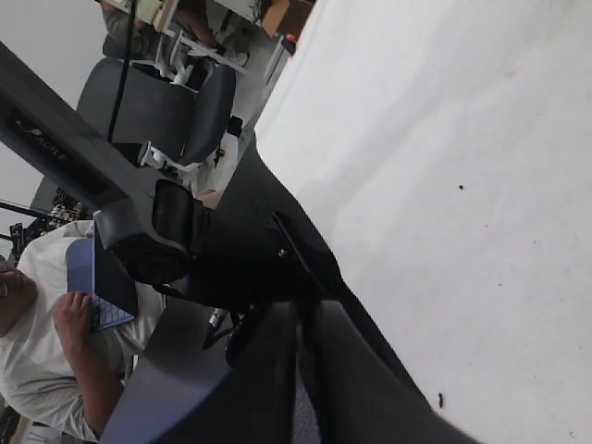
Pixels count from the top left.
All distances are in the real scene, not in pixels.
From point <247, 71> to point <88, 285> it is 2.3 m.
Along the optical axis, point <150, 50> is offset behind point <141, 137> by 0.6 m.
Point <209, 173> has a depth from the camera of 3.0 m.
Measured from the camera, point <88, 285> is 1.3 m away.
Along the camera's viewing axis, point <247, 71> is 3.2 m out.
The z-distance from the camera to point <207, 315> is 0.6 m.
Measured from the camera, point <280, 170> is 0.6 m away.
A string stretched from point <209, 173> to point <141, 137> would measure 0.7 m.
